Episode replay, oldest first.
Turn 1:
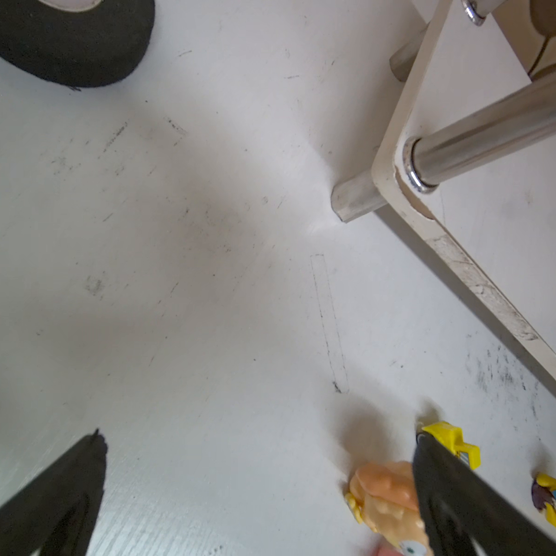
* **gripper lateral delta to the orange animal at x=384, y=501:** 6.8 centimetres right
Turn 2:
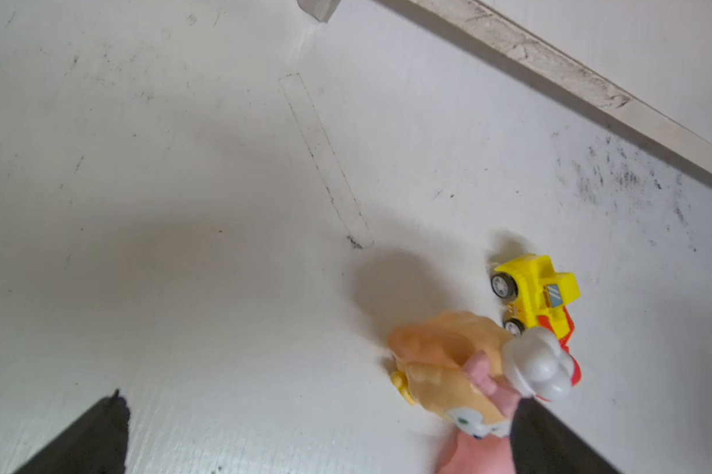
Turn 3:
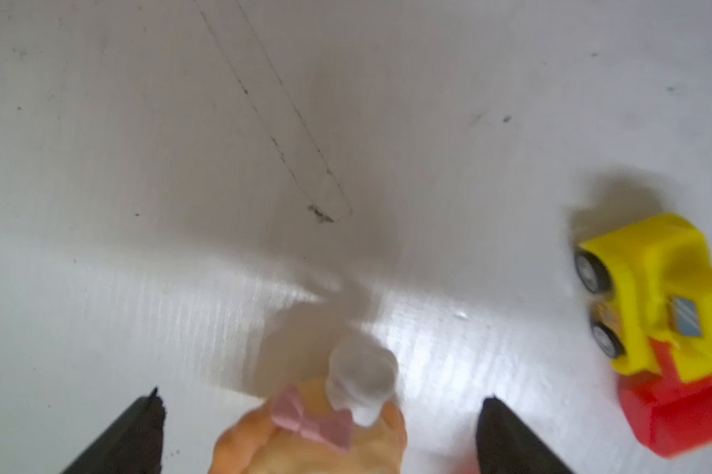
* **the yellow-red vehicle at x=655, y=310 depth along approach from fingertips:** 2.2 centimetres
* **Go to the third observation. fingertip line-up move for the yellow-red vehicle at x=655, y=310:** 9.5 centimetres right, 1.2 centimetres up
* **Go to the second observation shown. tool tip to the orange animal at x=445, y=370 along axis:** 3.9 centimetres
